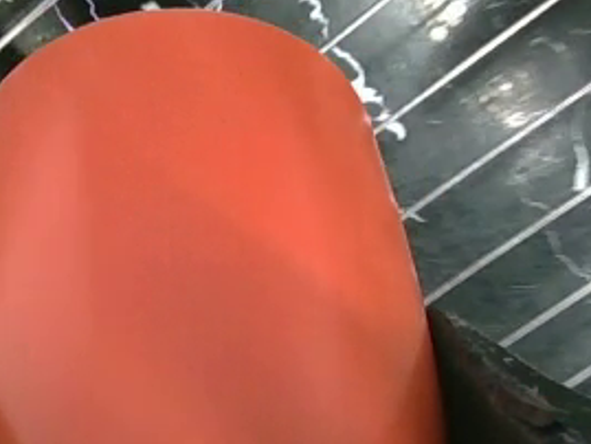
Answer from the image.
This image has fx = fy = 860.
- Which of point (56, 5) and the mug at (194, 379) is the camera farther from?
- Probably point (56, 5).
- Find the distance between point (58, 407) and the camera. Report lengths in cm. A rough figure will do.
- Maybe 10 cm.
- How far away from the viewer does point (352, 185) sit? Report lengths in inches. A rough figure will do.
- Approximately 5 in.
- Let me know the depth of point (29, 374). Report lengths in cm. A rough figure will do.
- Point (29, 374) sits about 10 cm away.
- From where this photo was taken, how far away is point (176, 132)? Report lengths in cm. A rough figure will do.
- Point (176, 132) sits about 12 cm away.
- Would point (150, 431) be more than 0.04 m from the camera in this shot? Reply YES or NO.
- YES
